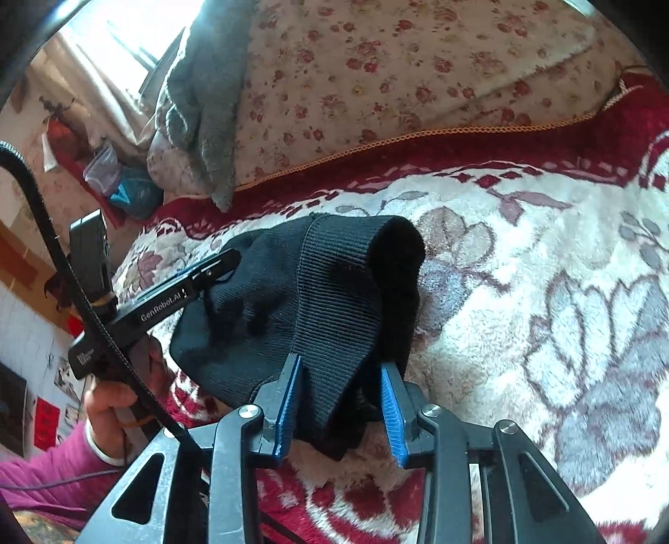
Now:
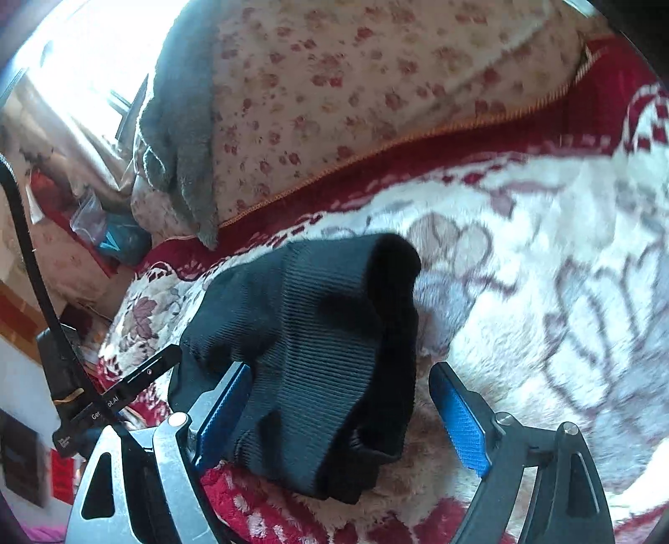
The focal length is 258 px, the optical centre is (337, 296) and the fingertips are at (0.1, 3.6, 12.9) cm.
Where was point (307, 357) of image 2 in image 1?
[317, 318]
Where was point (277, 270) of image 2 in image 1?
[297, 237]
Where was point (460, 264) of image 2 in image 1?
[462, 257]
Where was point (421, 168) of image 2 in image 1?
[440, 163]
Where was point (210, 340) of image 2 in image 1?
[226, 294]
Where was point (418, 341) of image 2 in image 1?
[416, 319]
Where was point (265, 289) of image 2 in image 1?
[284, 254]
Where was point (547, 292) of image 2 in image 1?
[538, 296]
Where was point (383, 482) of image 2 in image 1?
[365, 444]
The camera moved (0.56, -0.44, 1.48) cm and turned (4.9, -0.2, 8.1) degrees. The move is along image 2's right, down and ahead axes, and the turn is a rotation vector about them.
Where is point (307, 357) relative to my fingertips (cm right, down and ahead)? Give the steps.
Match in image 1: (317, 318)
Lens distortion: too large to triangulate
Estimated depth ≈ 10.4 cm
Right of the camera = (x - centre x) * depth / focal length = (307 - 337) * 10.4 / 258 = -1.2 cm
Down from the camera = (y - centre y) * depth / focal length = (357 - 296) * 10.4 / 258 = 2.5 cm
Offset = (right, down, depth) - fingertips = (-1.2, 2.5, 10.4) - (0.1, 3.6, 12.9) = (-1.3, -1.1, -2.5) cm
Between the fingers? maybe
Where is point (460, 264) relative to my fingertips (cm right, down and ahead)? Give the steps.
Match in image 1: (462, 257)
Lens distortion: small
Corrected for the turn = (462, 257) rotated by (-4.9, 0.2, -8.1) degrees = (456, 262)
Disparity in x = 456 - 460 = -4 px, too small to triangulate
Estimated depth ≈ 16.0 cm
Right of the camera ≈ 8.4 cm
Down from the camera ≈ -2.2 cm
Offset = (right, down, depth) - fingertips = (8.4, -2.2, 16.0) - (0.1, 3.6, 12.9) = (8.3, -5.8, 3.1) cm
Between the fingers? no
